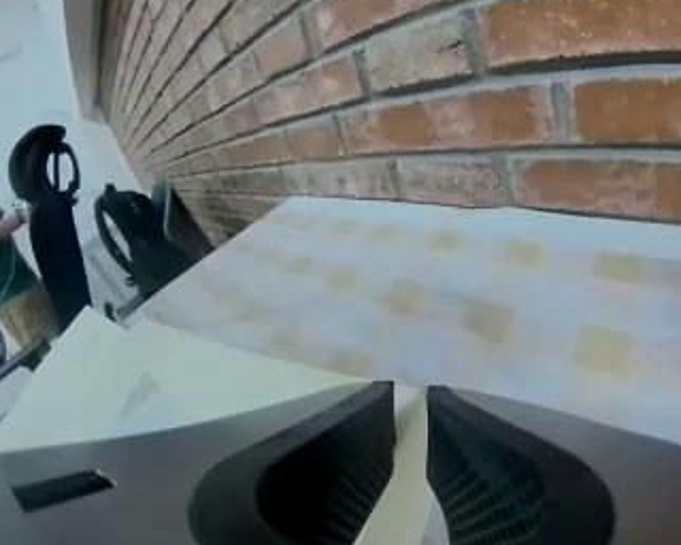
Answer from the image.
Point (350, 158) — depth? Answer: about 377 millimetres
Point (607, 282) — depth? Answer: about 164 millimetres
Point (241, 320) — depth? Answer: about 326 millimetres
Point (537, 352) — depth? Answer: about 161 millimetres
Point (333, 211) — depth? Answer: about 433 millimetres
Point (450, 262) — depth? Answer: about 254 millimetres
